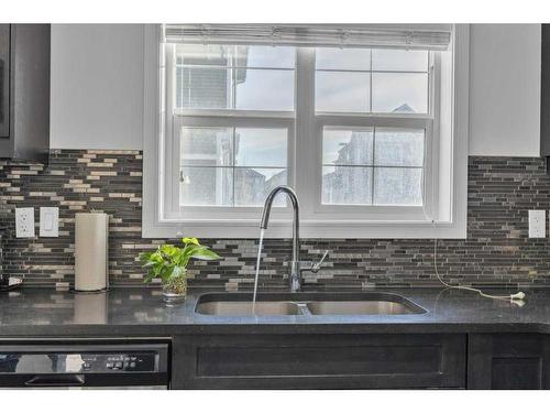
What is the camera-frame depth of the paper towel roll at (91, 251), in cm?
211.9
